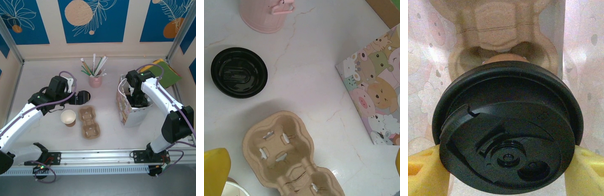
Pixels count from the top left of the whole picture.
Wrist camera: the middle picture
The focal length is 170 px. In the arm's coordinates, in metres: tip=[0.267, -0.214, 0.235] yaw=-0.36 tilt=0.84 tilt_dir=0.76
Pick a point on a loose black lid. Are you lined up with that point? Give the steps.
Loose black lid: at (239, 71)
Going straight down, the gripper lands at: (257, 147)
Offset right in the image ≈ -0.042 m
Offset up in the image ≈ 0.128 m
Image right, in the arm's axes = (cos(yaw), sin(yaw)) = (cos(-0.36), sin(-0.36)) = (0.936, -0.352)
Image up, in the arm's axes = (-sin(yaw), cos(yaw)) = (0.352, 0.936)
Move = offset right * image right + offset up * image up = -0.042 * (0.936, -0.352) + 0.128 * (0.352, 0.936) = (0.006, 0.135) m
New position = tip + move = (0.267, -0.214) + (0.006, 0.135) = (0.273, -0.079) m
Length of the move = sqrt(0.006^2 + 0.135^2) = 0.135 m
Lined up (within 0.02 m)? 0.135 >= 0.02, so no
